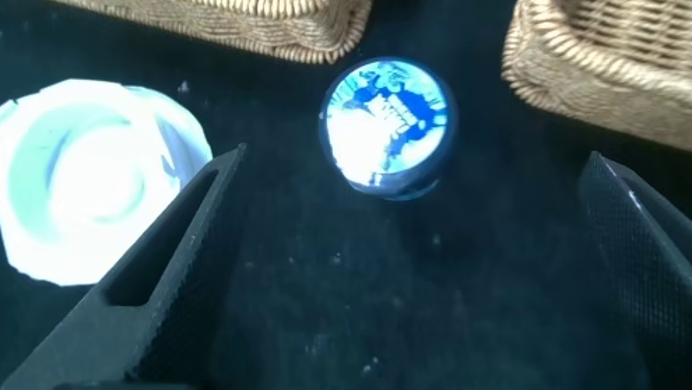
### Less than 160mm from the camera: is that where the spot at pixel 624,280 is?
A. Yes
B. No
A

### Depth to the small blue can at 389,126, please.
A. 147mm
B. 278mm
A

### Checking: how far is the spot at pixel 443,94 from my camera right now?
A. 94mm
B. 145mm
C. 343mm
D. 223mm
B

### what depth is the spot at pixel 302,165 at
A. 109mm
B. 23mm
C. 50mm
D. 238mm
D

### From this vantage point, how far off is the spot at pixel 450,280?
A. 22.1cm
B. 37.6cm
A

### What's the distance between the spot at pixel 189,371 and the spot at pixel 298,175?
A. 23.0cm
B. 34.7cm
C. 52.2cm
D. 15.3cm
D

